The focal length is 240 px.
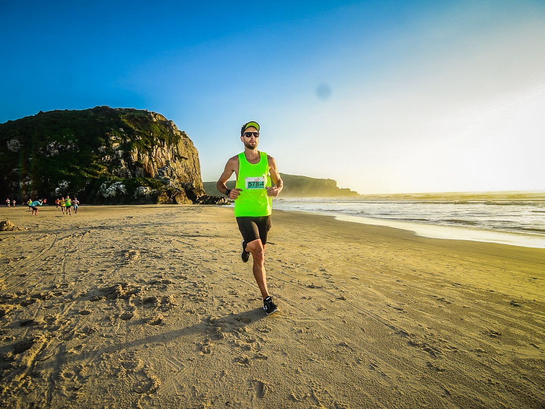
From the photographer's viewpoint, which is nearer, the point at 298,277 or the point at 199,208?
the point at 298,277

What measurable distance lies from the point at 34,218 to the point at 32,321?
65.2 feet

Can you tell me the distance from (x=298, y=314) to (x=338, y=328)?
62 cm

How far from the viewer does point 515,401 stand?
2.00 m

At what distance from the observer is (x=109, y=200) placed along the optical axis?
4495 cm

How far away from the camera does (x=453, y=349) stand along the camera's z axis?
8.93ft

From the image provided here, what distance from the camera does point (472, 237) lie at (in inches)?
416

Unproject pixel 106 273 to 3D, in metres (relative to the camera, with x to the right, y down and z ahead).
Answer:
(-3.40, 1.41, 5.00)

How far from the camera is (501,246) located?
871 cm

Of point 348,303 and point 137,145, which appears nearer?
point 348,303

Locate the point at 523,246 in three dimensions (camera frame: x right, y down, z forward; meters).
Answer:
(9.10, 1.53, 8.60)

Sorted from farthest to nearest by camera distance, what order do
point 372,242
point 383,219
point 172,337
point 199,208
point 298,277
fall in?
1. point 199,208
2. point 383,219
3. point 372,242
4. point 298,277
5. point 172,337

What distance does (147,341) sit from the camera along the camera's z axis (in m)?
2.77

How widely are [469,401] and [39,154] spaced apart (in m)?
70.9

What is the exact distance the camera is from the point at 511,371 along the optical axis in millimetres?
2373

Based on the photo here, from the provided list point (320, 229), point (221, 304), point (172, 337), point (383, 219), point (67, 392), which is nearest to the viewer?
point (67, 392)

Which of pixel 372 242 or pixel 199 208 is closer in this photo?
pixel 372 242

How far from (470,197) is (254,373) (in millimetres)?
79098

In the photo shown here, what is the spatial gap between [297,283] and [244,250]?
1667mm

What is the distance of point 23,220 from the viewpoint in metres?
15.2

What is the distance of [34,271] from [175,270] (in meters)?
2.73

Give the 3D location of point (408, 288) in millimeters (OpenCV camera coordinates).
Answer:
(2661, 1641, 4662)

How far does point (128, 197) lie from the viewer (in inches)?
1793
